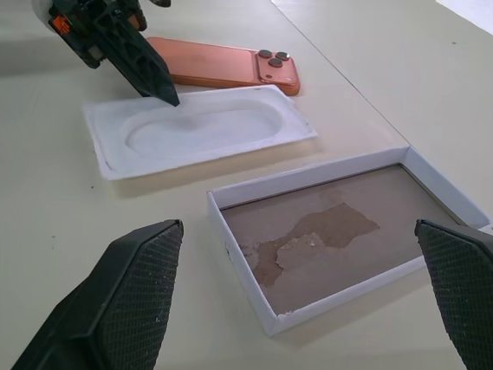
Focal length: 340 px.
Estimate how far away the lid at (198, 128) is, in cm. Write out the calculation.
True size ≈ 17.8 cm
Edge pixels: (94, 143), (299, 114)
Size in the image = √((299 - 94)² + (143 - 114)²) = 207 px
Distance from the camera = focal length × true size / size in the image = 340 × 17.8 / 207 = 29.2 cm
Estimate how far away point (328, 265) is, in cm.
21.3
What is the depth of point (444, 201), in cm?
27.0
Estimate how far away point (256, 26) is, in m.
0.458
